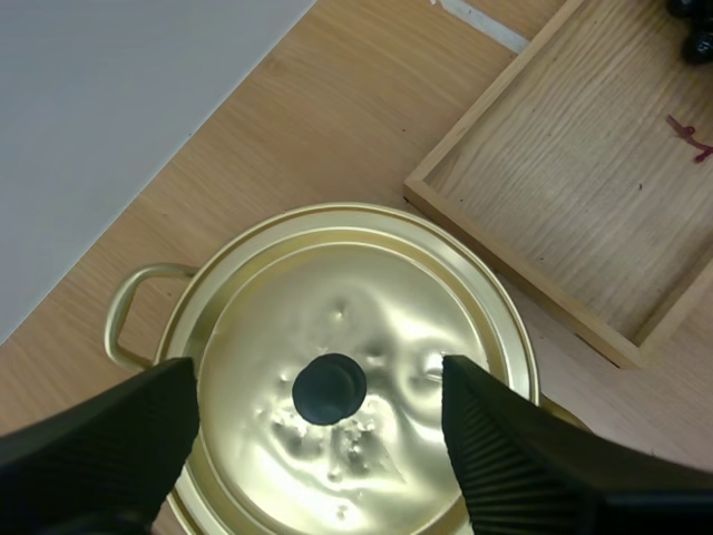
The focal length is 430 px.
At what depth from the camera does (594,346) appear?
23.9cm

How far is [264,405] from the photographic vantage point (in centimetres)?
18.9

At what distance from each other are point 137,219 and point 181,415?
233 millimetres

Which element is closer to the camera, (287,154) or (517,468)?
(517,468)

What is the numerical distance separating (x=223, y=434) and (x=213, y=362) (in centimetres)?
3.2

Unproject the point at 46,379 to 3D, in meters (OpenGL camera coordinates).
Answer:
(-0.212, -0.077, -0.286)

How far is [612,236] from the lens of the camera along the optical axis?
0.246 meters

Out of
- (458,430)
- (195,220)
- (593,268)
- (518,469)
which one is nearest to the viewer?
(518,469)

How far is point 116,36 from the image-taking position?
0.334m

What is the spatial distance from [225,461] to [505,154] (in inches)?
8.90

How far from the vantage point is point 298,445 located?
183mm

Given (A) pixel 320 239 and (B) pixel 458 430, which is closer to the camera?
(B) pixel 458 430

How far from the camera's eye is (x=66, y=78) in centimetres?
33.3

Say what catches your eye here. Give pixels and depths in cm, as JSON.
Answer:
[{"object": "black knob", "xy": [329, 388], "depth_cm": 16.3}]

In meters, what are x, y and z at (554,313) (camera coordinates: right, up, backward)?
(0.107, -0.028, -0.242)

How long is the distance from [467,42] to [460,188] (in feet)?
0.354

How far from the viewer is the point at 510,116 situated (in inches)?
10.54

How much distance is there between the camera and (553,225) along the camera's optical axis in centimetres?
25.2
